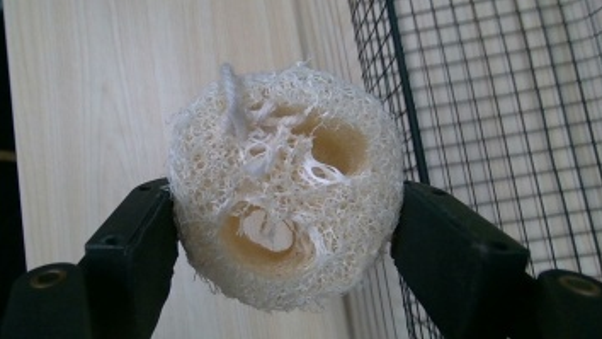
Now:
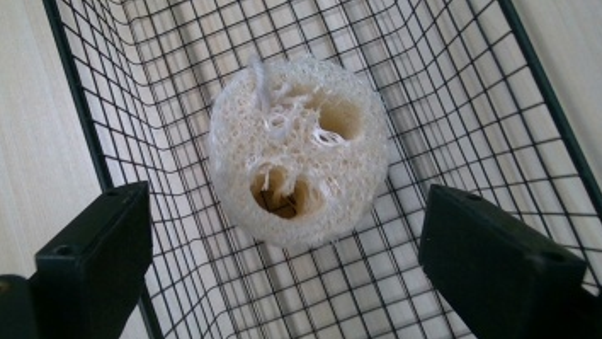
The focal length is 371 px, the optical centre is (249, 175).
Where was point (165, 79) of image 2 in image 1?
[376, 59]
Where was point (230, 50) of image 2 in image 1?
[437, 46]
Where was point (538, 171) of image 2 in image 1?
out of view
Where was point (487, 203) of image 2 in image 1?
on the gripper
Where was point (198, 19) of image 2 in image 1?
[413, 14]
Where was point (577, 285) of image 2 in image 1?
on the gripper
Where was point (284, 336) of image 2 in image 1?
hidden
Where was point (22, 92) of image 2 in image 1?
[245, 43]
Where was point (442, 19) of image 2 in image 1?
out of view
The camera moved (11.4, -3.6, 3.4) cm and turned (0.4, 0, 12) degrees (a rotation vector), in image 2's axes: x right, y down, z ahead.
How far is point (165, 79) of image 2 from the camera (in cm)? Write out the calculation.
Same point in image 1: (376, 59)
Lens distortion: small
With the camera's turn undone = (376, 59) rotated by (-0.4, 0, -12) degrees = (349, 38)
Disparity in x = 349 − 165 = 184 px
Pixels from centre = 349 − 249 = 100 px
Depth = (focal length × move right − pixels from centre × move ahead) ÷ disparity = (371 × 11.4 − 100 × 3.4) ÷ 184 = (4229.4 − 340) ÷ 184 = 3889.4 ÷ 184 = 21.1 cm
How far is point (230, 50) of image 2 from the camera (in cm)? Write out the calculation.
Same point in image 1: (437, 46)
Lens distortion: small
With the camera's turn undone = (437, 46) rotated by (-0.4, 0, -12) degrees = (406, 13)
Disparity in x = 406 − 230 = 176 px
Pixels from centre = 406 − 249 = 157 px
Depth = (focal length × move right − pixels from centre × move ahead) ÷ disparity = (371 × 11.4 − 157 × 3.4) ÷ 176 = (4229.4 − 533.8) ÷ 176 = 3695.6 ÷ 176 = 21.0 cm
